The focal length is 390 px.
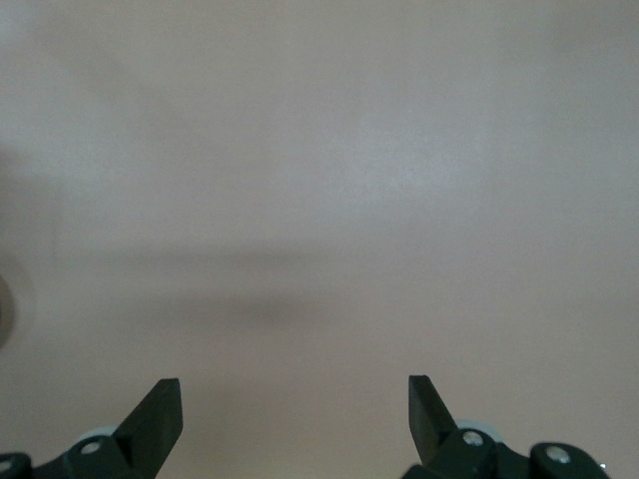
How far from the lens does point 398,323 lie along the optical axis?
62.2 cm

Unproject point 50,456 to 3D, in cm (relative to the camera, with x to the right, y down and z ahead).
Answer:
(-46.9, 37.2, 66.1)

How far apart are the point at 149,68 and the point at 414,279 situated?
0.53 m

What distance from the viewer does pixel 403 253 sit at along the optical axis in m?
0.61

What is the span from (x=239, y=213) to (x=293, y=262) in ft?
0.38

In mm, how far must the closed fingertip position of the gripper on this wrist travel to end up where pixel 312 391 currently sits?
510

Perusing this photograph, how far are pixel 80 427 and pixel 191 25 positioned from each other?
27.00 inches

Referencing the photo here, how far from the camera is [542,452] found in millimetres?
96

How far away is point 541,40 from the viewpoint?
570 mm

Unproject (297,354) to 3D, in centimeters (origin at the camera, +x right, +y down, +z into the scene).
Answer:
(-4.1, 18.6, 63.1)

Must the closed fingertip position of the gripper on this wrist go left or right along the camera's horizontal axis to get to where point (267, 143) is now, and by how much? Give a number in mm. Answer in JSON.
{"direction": "left", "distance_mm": 74}

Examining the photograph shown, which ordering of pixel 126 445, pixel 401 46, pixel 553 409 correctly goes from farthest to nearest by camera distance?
pixel 553 409 → pixel 401 46 → pixel 126 445

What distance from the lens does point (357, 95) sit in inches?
23.06

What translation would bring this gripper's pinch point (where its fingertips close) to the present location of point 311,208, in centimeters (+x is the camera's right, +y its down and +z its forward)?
(-0.6, -11.1, 44.2)

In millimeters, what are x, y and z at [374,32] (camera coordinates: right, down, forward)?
(79, -313, 576)

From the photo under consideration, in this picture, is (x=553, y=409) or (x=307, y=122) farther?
(x=553, y=409)

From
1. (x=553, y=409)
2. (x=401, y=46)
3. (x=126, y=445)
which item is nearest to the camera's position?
(x=126, y=445)

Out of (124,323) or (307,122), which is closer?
(307,122)

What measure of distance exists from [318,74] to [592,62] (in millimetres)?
411

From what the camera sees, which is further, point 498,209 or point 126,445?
point 498,209

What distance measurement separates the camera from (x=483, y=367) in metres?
0.63

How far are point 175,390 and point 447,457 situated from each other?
4.52 inches

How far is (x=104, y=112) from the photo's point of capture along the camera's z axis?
598 millimetres

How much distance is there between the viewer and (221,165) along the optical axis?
602mm

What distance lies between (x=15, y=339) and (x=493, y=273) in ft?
2.60

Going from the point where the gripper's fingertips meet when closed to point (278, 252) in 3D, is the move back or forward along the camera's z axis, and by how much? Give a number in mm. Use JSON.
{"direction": "forward", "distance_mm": 451}

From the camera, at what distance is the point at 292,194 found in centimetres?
60.4
